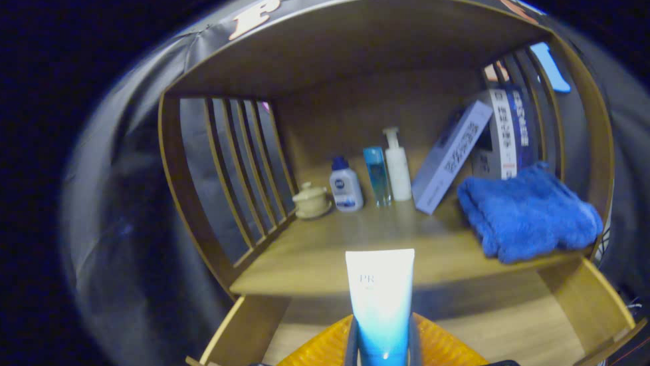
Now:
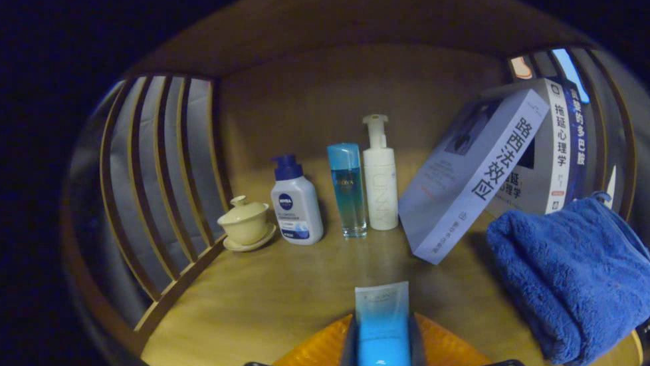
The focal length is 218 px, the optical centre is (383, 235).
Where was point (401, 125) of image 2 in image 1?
[410, 131]
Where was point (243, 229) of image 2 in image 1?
[310, 203]
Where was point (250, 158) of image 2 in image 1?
[308, 158]
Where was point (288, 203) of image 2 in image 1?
[341, 184]
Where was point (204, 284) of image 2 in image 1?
[283, 238]
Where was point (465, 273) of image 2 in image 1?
[448, 218]
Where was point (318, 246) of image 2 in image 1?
[360, 212]
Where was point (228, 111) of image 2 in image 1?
[285, 125]
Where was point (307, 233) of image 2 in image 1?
[353, 203]
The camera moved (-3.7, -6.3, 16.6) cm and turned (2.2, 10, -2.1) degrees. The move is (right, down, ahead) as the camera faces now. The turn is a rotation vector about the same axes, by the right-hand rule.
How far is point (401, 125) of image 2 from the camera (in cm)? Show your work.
Same point in image 1: (410, 131)
Lens distortion: too large to triangulate
Estimated depth ≈ 30.1 cm
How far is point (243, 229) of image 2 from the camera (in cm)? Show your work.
Same point in image 1: (310, 203)
Lens distortion: too large to triangulate
Estimated depth ≈ 26.6 cm
